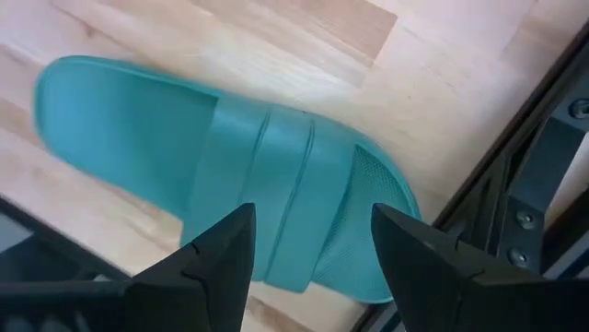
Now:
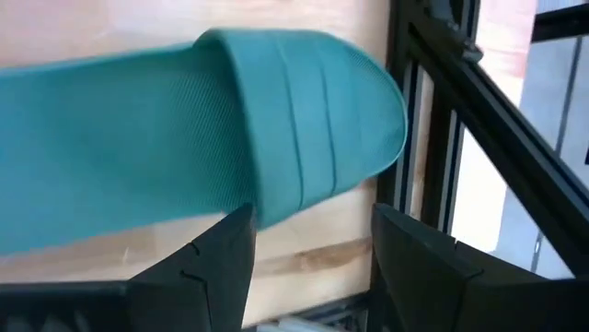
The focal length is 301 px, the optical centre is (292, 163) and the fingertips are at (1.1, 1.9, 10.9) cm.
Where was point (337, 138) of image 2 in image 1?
[291, 220]
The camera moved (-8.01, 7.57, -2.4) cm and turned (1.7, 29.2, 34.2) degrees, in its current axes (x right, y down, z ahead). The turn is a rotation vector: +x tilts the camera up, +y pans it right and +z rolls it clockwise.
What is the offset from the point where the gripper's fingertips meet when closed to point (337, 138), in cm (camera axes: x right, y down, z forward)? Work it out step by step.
Same point in image 1: (291, 220)
Lens distortion: small
With the camera's turn undone = (291, 220) rotated by (-1.7, -29.2, -34.2) degrees = (175, 274)
Disparity in x = 175 − 337 = -162 px
Pixels from centre = 175 − 292 = -117 px
Depth = (focal length × move right − pixels from centre × move ahead) ÷ disparity = (301 × (-8.01) − (-117) × (-2.4)) ÷ (-162) = (-2411.01 − 280.8) ÷ (-162) = -2691.81 ÷ (-162) = 16.6 cm
Right of the camera = (x − centre x) × depth ÷ focal length = (337 − 292) × 16.6 ÷ 301 = 2.5 cm
Down from the camera = (y − centre y) × depth ÷ focal length = (138 − 163) × 16.6 ÷ 301 = -1.4 cm
Offset = (right, down, depth) − fingertips = (2.5, -1.4, 16.6) − (1.1, 1.9, 10.9) = (1.4, -3.3, 5.7) cm
Between the fingers? no
